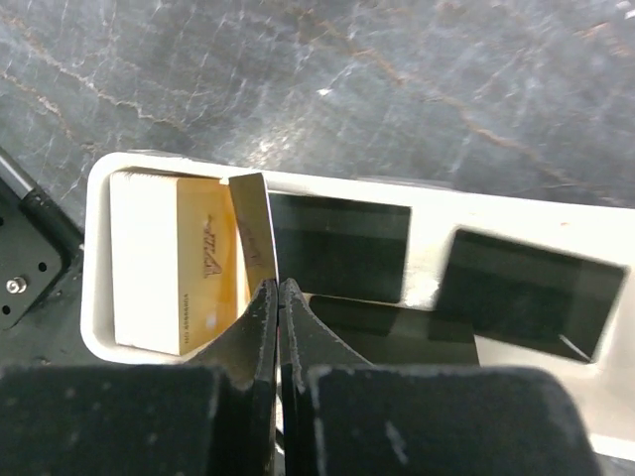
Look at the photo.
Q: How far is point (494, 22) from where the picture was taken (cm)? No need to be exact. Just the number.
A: 22
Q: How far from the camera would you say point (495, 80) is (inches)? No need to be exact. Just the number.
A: 9
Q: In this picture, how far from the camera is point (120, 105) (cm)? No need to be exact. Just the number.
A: 25
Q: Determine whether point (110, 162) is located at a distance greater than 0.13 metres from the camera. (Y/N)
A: Y.
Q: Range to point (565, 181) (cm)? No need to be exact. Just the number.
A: 23
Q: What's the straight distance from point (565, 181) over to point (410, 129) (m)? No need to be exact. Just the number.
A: 0.08
